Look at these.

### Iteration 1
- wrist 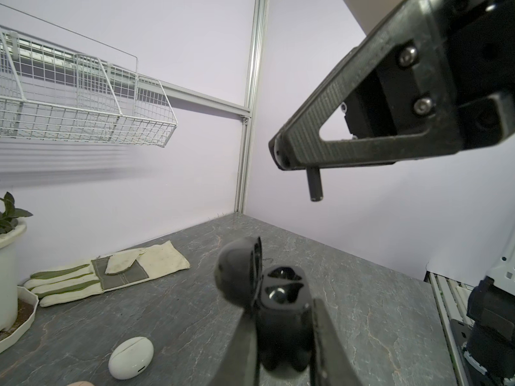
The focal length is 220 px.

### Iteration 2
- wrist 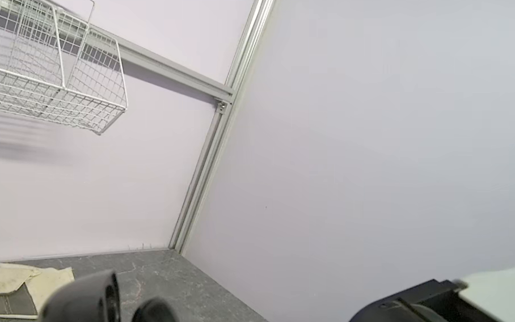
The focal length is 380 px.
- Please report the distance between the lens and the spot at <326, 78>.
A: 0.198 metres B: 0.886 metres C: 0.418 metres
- B: 0.886 metres
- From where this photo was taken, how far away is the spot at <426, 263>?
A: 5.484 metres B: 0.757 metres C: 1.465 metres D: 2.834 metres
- B: 0.757 metres
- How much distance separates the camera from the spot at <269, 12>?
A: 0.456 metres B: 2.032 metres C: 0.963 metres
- C: 0.963 metres
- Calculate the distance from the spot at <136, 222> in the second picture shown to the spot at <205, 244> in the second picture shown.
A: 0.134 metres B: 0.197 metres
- B: 0.197 metres
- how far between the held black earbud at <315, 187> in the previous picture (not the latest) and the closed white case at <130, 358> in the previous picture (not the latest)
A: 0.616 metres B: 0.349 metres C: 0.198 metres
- B: 0.349 metres
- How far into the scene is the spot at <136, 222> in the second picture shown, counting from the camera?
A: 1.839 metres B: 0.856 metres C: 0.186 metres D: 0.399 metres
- B: 0.856 metres
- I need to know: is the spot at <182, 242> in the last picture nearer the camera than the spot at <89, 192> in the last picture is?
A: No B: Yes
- A: No
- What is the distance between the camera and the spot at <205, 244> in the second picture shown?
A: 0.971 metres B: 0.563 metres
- A: 0.971 metres
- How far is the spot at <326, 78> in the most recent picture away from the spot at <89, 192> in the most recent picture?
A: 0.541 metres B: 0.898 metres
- A: 0.541 metres
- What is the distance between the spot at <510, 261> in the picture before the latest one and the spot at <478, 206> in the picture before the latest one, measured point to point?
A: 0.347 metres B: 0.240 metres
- A: 0.347 metres
